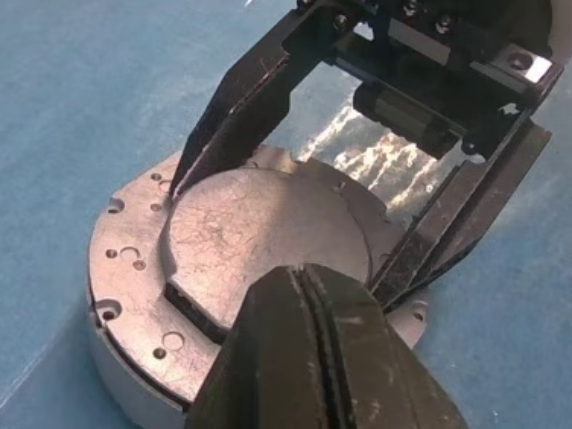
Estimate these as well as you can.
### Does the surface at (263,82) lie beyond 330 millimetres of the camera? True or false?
false

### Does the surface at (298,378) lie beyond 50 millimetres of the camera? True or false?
true

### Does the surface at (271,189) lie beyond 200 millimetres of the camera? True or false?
false

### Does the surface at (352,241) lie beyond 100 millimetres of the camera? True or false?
true

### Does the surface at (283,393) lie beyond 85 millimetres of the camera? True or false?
false

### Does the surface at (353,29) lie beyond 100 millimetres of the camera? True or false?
true

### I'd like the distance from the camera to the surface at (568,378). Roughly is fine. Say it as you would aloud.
two hundred two millimetres

